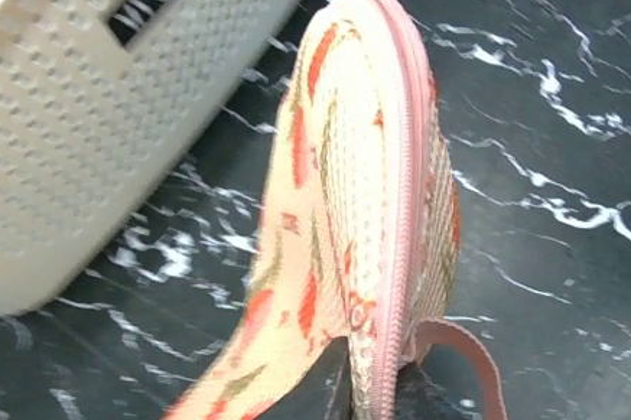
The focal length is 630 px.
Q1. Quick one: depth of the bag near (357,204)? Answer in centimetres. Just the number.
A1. 12.0

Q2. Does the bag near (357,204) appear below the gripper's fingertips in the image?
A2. no

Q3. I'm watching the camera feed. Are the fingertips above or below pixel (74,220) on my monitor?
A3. below

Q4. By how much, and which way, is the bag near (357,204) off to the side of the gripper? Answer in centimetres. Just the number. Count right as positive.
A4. -0.2

